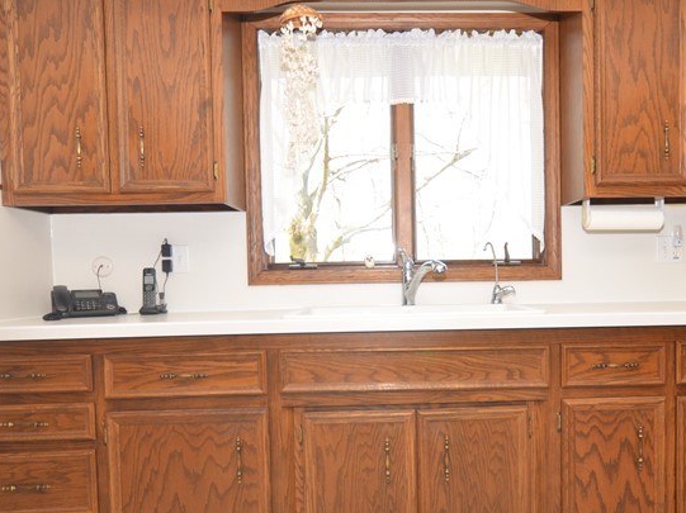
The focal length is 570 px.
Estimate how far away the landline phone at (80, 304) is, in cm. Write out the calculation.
Opposite edges: (43, 316), (126, 310)
Real size across the line of sight ≈ 30.6 cm
Size in pixels = √((126 - 43)² + (316 - 310)²) = 83 px
Depth = focal length × real size / size in pixels = 570 × 30.6 / 83 = 210.1 cm
